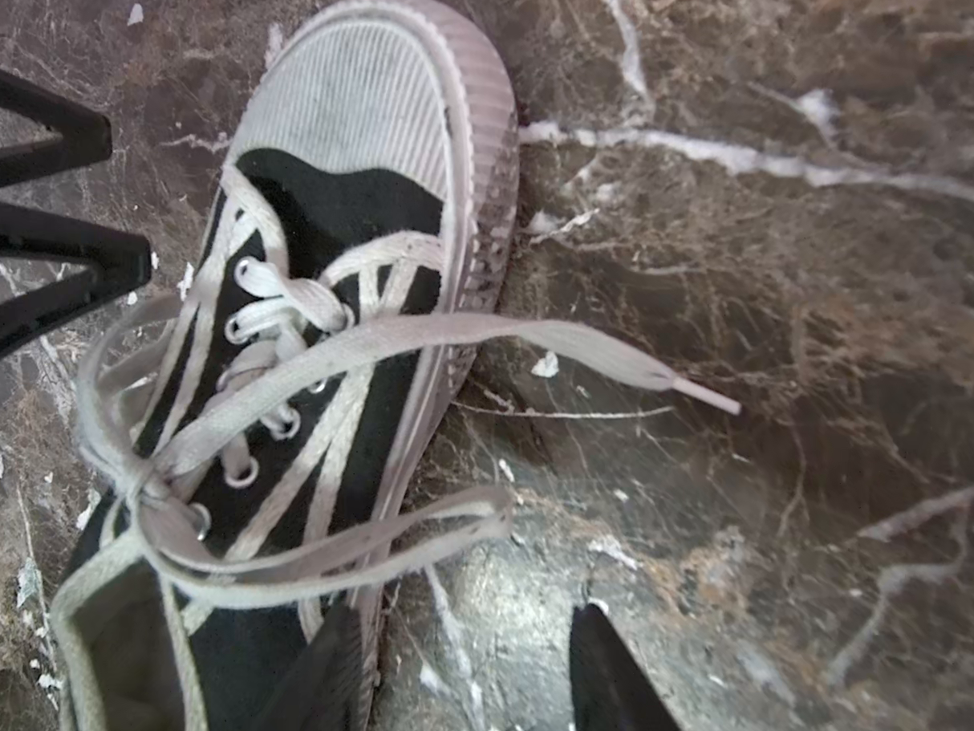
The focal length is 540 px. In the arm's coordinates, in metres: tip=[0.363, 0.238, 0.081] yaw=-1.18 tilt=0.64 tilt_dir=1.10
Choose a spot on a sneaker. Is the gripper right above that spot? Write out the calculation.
Sneaker: at (260, 421)
Spot straight below the gripper: (562, 515)
Offset right in the image ~ -0.065 m
Offset up in the image ~ 0.028 m
Image right, in the arm's axes = (cos(yaw), sin(yaw)) = (cos(-1.18), sin(-1.18)) = (0.381, -0.925)
Image up, in the arm's axes = (-sin(yaw), cos(yaw)) = (0.925, 0.381)
Move = offset right * image right + offset up * image up = -0.065 * (0.381, -0.925) + 0.028 * (0.925, 0.381) = (0.001, 0.071) m
Goal = tip + move = (0.363, 0.238) + (0.001, 0.071) = (0.364, 0.309) m
Length of the move = sqrt(0.001**2 + 0.071**2) = 0.071 m
Lined up (within 0.02 m)? 0.071 >= 0.02, so no
